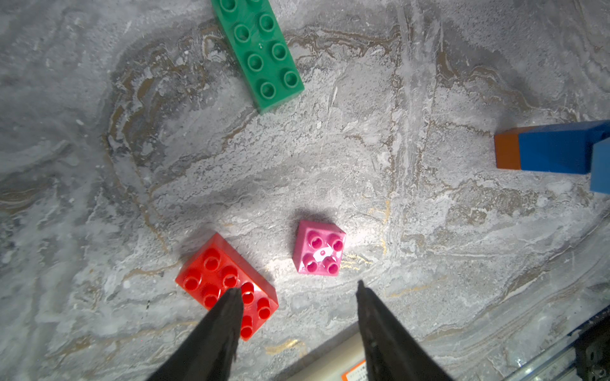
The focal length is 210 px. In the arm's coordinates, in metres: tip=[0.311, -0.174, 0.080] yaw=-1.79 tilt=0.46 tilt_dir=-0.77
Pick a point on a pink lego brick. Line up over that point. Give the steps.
Pink lego brick: pixel (320, 238)
Going straight down, the gripper lands at: (277, 242)
Gap right in the image ≈ 0.027 m
Gap up in the image ≈ 0.007 m
Image right, in the arm's axes = (cos(yaw), sin(yaw)) = (cos(-1.79), sin(-1.79)) = (-0.217, -0.976)
Image up, in the arm's axes = (-sin(yaw), cos(yaw)) = (0.976, -0.217)
Move = gap right · image right + gap up · image up = 0.027 · (-0.217, -0.976) + 0.007 · (0.976, -0.217) = (0.001, -0.028) m
Target = tip + move = (0.311, -0.174) + (0.001, -0.028) = (0.312, -0.202) m
Length of the move = √(0.001² + (-0.028)²) = 0.028 m
Lined up already (within 0.02 m)? 0.028 ≥ 0.02, so no
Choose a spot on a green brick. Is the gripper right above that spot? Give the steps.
Green brick: pixel (246, 17)
Going straight down, the gripper lands at: (277, 242)
Gap right in the image ≈ -0.020 m
Gap up in the image ≈ 0.138 m
Image right, in the arm's axes = (cos(yaw), sin(yaw)) = (cos(-1.79), sin(-1.79)) = (-0.217, -0.976)
Image up, in the arm's axes = (-sin(yaw), cos(yaw)) = (0.976, -0.217)
Move = gap right · image right + gap up · image up = -0.020 · (-0.217, -0.976) + 0.138 · (0.976, -0.217) = (0.139, -0.010) m
Target = tip + move = (0.311, -0.174) + (0.139, -0.010) = (0.450, -0.184) m
Length of the move = √(0.139² + (-0.010)²) = 0.139 m
Lined up (within 0.02 m)? 0.139 ≥ 0.02, so no
